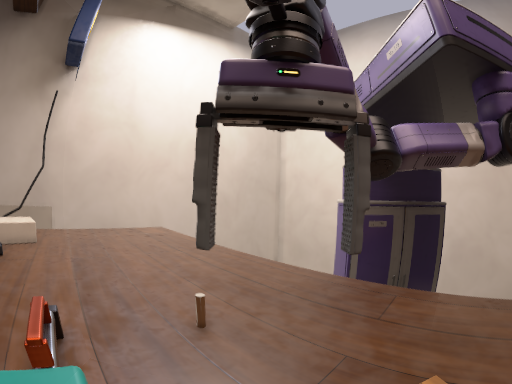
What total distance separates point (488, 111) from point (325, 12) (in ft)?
1.570

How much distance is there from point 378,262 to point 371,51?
2132 millimetres

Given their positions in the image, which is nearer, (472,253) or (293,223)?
(472,253)

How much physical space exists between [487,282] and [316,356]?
79.47 inches

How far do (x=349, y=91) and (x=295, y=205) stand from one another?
99.10 inches

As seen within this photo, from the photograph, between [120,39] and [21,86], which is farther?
[120,39]

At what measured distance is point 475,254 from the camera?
133.1 cm

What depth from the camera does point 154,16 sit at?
5.441 feet

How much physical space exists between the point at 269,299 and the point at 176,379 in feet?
0.990

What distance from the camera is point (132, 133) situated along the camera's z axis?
1646mm

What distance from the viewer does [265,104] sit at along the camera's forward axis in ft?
0.578

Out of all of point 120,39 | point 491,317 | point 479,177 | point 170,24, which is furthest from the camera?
point 170,24

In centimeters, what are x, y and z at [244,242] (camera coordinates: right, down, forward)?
(-11.6, 51.0, 244.6)

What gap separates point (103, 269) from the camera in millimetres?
585

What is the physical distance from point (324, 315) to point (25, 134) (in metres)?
1.871

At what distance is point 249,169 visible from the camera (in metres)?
2.486

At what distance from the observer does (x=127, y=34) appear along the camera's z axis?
1520mm

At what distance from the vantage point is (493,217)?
1.243m

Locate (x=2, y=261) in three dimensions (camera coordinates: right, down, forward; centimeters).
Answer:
(-76.4, 20.9, 43.4)

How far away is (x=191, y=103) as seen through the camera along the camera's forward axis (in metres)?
1.996

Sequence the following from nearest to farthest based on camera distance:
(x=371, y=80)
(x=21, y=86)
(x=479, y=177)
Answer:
1. (x=371, y=80)
2. (x=21, y=86)
3. (x=479, y=177)

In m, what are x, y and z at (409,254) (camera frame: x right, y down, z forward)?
(0.639, 0.260, 0.864)
